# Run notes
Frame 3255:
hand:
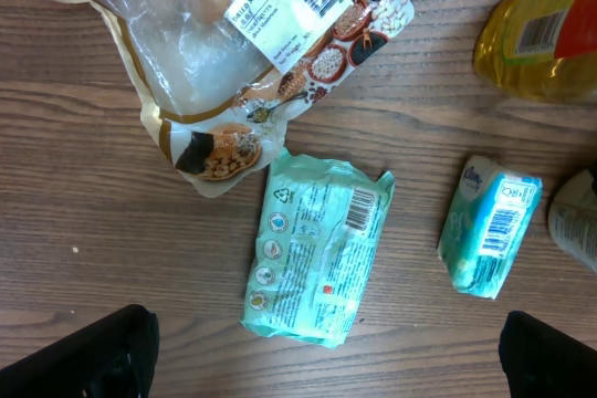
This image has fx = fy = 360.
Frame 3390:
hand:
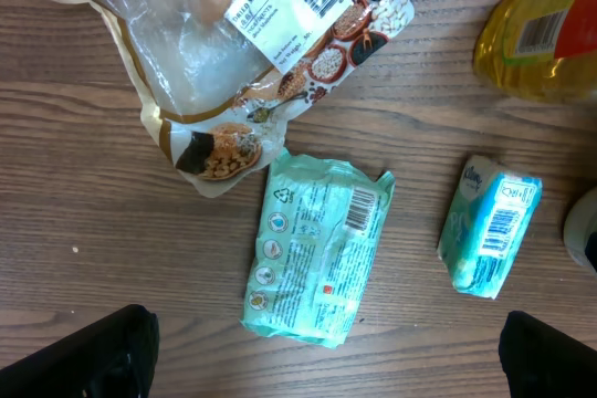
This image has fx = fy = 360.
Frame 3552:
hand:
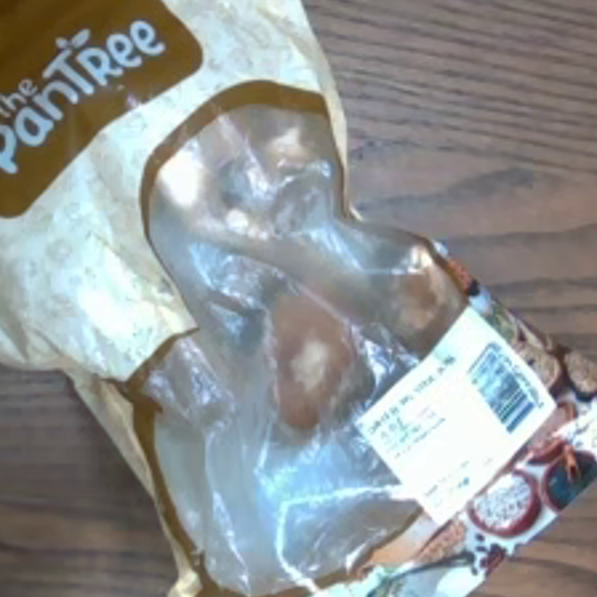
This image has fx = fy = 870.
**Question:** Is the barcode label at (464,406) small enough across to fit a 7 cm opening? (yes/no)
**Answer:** yes

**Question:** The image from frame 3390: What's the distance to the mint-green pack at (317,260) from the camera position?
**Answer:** 22.9 cm

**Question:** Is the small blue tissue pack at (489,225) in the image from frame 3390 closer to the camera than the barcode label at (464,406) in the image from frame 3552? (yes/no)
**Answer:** yes

